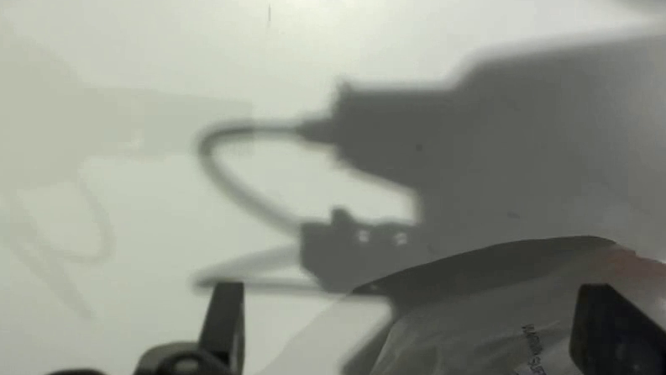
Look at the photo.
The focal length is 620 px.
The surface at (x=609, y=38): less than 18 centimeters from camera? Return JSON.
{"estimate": false}
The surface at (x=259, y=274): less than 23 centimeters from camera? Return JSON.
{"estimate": false}
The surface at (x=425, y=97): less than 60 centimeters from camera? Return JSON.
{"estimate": true}
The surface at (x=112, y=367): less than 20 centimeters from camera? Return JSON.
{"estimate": false}
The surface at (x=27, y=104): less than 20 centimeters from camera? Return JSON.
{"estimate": false}
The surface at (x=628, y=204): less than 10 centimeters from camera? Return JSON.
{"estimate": false}
